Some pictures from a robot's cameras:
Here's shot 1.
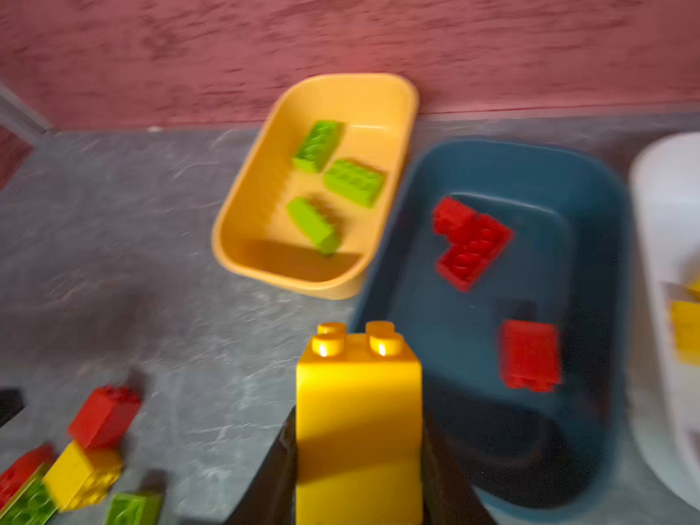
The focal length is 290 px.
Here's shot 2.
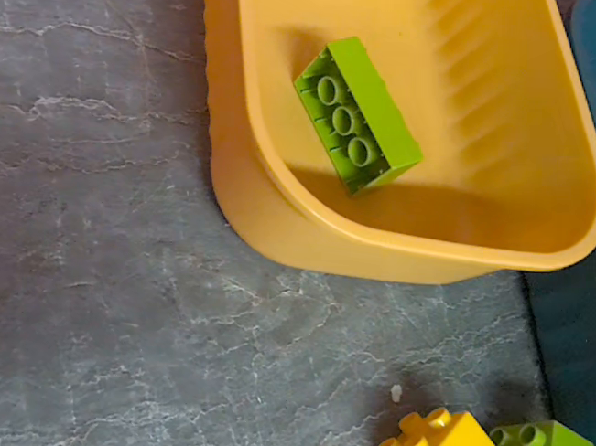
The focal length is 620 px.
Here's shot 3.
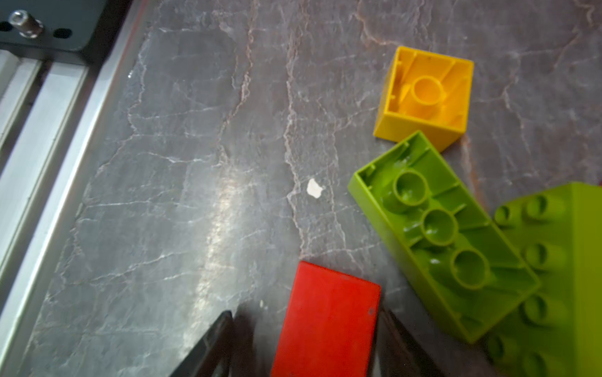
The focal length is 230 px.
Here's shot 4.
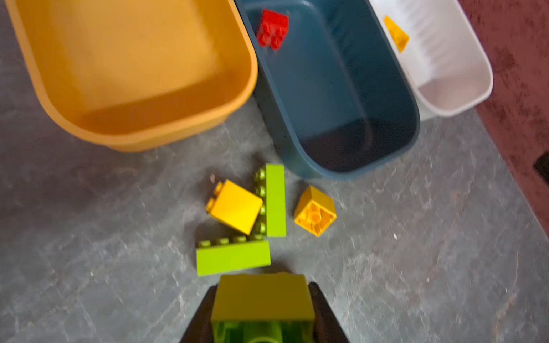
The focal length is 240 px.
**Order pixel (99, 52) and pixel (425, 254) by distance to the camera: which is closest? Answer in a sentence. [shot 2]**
Pixel (425, 254) is closer.

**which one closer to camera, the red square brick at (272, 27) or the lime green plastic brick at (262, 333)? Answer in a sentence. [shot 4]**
Pretty sure it's the lime green plastic brick.

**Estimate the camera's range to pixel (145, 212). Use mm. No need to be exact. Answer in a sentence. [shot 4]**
I'd estimate 218 mm.

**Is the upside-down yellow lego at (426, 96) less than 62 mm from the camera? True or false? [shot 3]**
False

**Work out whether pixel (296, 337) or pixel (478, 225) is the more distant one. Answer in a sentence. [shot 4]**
That would be pixel (478, 225).

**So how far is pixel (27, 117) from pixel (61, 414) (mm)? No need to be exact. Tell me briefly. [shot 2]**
About 120 mm.

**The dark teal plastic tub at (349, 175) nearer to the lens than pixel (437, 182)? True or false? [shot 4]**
True

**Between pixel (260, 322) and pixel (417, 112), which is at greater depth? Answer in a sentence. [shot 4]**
It's pixel (417, 112).

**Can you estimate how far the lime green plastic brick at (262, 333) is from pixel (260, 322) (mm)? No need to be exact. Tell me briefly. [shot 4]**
approx 3 mm

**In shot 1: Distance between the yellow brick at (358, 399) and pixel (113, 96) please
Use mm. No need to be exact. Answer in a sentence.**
The distance is about 656 mm.

